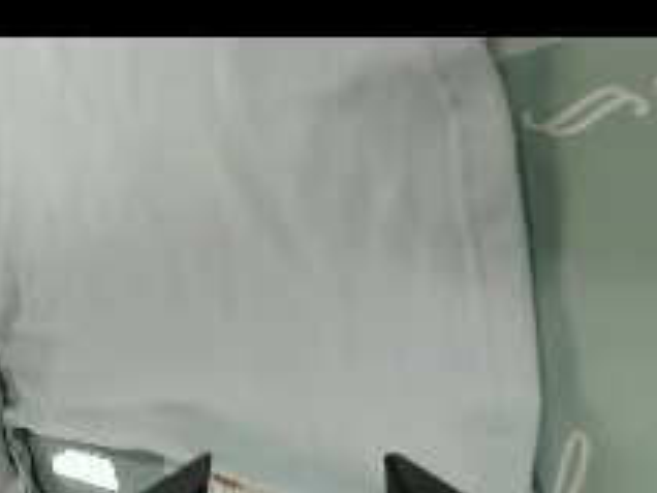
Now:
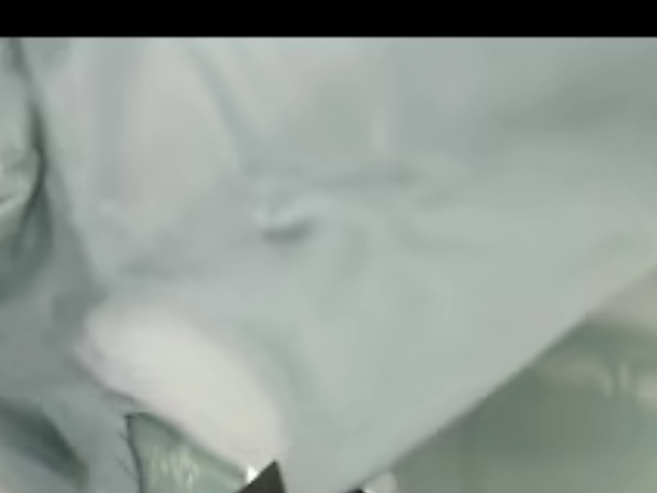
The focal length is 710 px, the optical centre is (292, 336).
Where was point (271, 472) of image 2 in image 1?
on the gripper
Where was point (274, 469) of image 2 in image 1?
on the gripper
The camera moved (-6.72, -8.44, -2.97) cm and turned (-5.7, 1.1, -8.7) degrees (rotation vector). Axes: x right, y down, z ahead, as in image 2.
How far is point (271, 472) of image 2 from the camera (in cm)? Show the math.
Match in image 1: it moves with the camera, so can't triangulate
Estimated depth ≈ 17.7 cm
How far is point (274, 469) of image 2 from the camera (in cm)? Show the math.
Match in image 1: it moves with the camera, so can't triangulate
Estimated depth ≈ 17.9 cm
